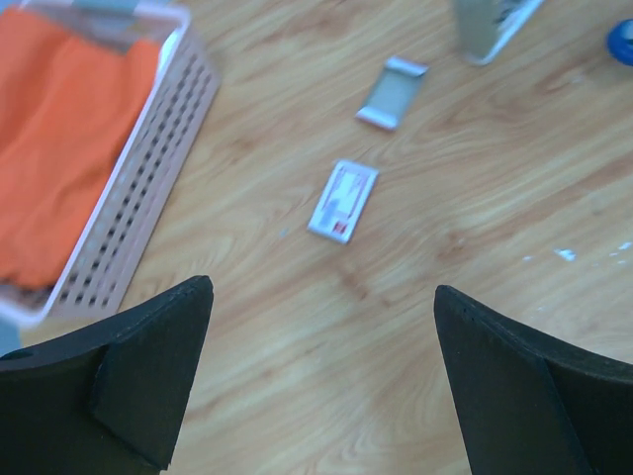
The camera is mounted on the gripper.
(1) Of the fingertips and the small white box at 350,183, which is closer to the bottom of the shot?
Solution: The fingertips.
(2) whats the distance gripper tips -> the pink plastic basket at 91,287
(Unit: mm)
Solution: 264
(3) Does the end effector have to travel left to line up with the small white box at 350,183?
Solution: No.
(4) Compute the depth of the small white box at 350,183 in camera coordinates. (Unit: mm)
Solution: 340
